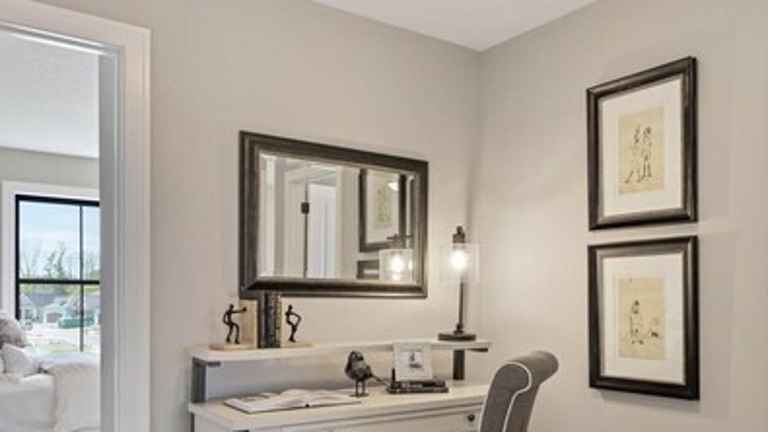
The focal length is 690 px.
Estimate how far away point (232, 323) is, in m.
2.713
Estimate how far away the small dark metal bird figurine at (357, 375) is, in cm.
276.0
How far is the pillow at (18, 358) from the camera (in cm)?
459.4
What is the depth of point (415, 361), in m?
2.967
